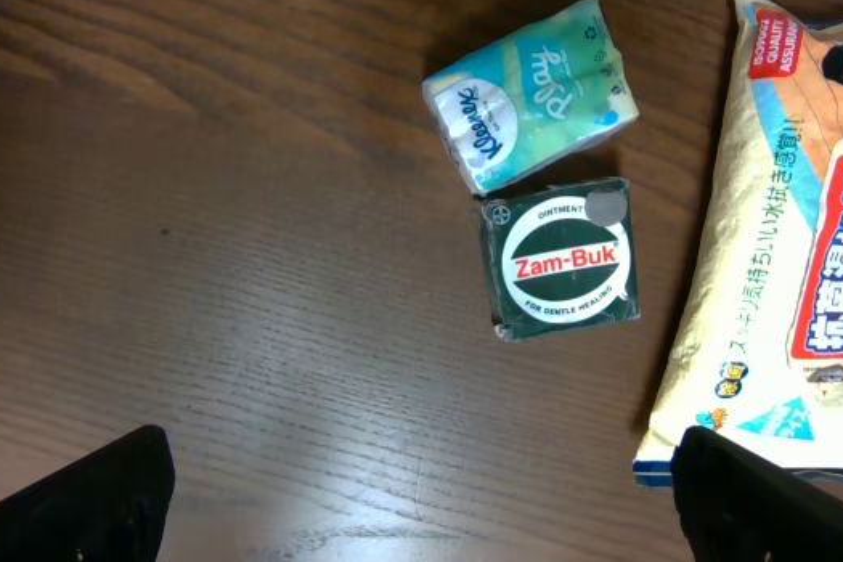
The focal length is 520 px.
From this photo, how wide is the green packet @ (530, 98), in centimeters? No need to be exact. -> Around 5cm, I'd say.
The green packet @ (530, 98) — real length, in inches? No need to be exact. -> Approximately 3in.
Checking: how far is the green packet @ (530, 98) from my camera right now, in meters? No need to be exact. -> About 0.20m from the camera.
